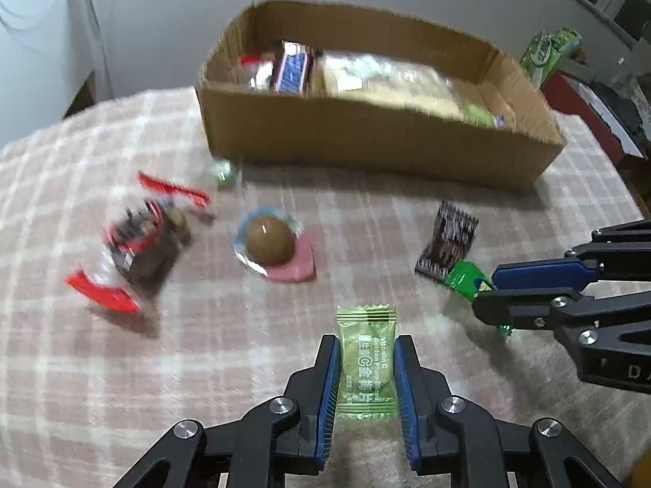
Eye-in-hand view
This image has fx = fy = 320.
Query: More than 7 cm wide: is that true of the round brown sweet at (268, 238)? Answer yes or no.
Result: No.
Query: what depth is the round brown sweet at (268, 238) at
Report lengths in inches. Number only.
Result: 6.4
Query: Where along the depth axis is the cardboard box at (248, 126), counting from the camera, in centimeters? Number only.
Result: 16.5
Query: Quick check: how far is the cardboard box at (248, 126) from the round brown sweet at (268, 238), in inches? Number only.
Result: 2.7
